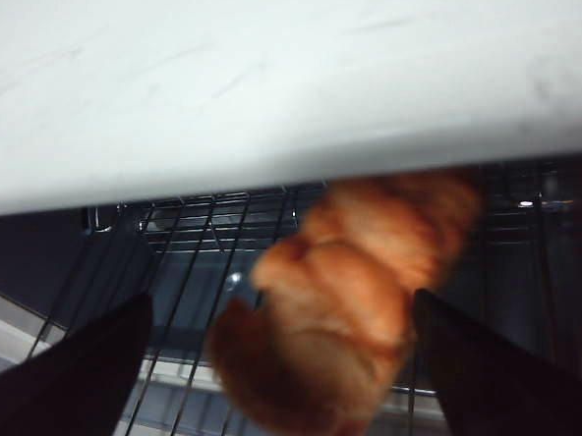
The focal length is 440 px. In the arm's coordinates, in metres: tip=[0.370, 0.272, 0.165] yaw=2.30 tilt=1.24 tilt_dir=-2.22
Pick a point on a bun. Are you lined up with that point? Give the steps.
Bun: pixel (353, 298)
Spot straight below the gripper: (306, 326)
Gap right in the picture ~ 0.016 m
Gap up in the picture ~ 0.004 m
Picture right, in the arm's axes = (cos(yaw), sin(yaw)) = (cos(2.30), sin(2.30)) = (-0.666, 0.746)
Picture up, in the arm's axes = (-sin(yaw), cos(yaw)) = (-0.746, -0.666)
Move = gap right * picture right + gap up * picture up = 0.016 * (-0.666, 0.746) + 0.004 * (-0.746, -0.666) = (-0.014, 0.009) m
Goal = tip + move = (0.370, 0.272) + (-0.014, 0.009) = (0.356, 0.281) m
Distance to move = sqrt((-0.014)**2 + 0.009**2) = 0.017 m
Lined up (within 0.02 m)? 0.017 < 0.02, so yes
